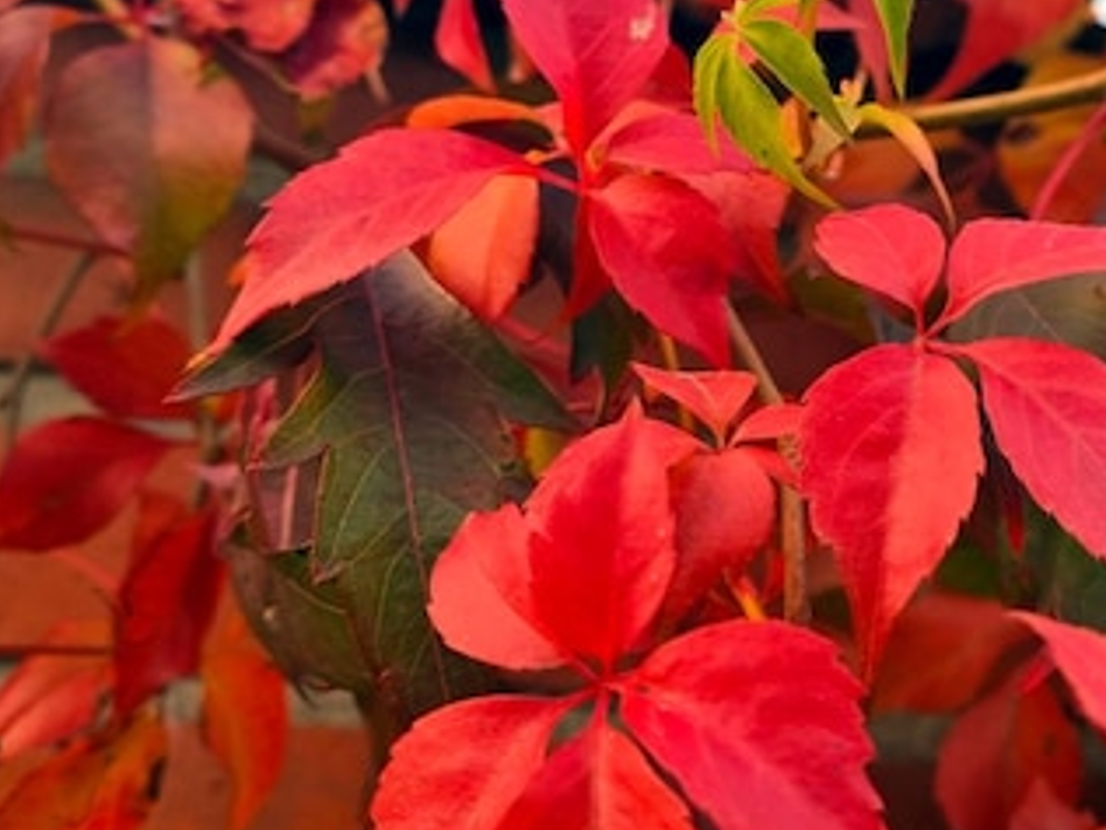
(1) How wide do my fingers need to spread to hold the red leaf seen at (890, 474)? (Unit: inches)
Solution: Approximately 1.3 in.
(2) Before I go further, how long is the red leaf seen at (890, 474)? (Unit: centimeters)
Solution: Approximately 6.1 cm.
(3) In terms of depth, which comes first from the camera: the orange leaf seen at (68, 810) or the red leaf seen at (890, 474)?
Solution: The red leaf.
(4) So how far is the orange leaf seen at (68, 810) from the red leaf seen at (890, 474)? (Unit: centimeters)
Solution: Approximately 30.4 cm.
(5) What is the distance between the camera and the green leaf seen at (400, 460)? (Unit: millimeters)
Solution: Approximately 516 mm.
